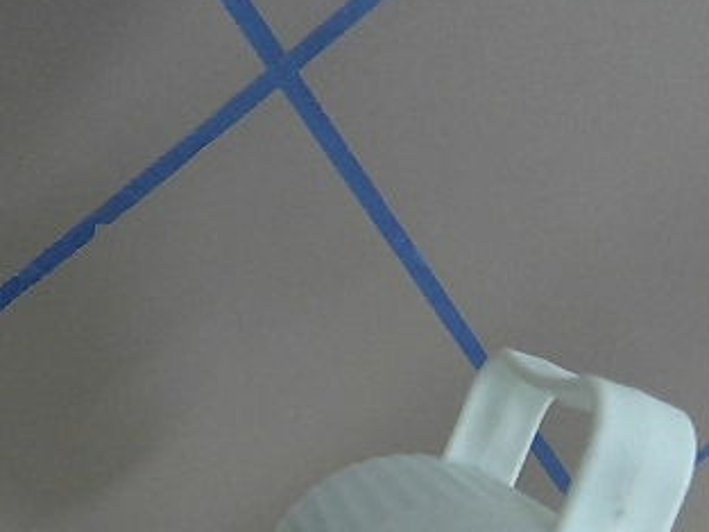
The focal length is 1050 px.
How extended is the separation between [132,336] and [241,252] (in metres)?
0.065

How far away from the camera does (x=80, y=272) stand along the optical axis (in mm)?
463

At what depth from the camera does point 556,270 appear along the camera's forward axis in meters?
0.576

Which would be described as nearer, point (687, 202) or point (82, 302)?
point (82, 302)

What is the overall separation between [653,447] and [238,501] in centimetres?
36.9

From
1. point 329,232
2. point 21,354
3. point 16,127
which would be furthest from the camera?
point 329,232

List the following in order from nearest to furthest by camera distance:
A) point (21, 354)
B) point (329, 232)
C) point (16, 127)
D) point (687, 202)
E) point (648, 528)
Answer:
1. point (648, 528)
2. point (16, 127)
3. point (21, 354)
4. point (329, 232)
5. point (687, 202)

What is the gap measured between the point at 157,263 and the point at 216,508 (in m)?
0.155

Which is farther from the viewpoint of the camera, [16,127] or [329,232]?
[329,232]

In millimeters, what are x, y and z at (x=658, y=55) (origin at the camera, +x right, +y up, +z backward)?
(144, 100, -539)

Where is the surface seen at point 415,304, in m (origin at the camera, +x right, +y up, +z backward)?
(0.031, -0.020, -0.548)

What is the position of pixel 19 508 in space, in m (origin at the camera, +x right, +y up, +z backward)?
(-0.167, -0.121, -0.505)

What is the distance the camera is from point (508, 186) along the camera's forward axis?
539 millimetres

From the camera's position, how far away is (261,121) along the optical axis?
1.536 ft

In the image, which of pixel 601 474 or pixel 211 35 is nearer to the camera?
pixel 601 474

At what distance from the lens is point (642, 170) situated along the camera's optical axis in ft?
1.867

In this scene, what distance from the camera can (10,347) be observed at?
1.524ft

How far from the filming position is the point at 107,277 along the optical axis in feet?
1.541

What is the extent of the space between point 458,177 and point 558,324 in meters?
0.120

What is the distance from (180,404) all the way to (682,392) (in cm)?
32.0

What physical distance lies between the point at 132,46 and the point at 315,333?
0.174m

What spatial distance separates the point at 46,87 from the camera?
0.421 meters

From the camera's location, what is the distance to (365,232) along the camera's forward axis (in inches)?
20.31
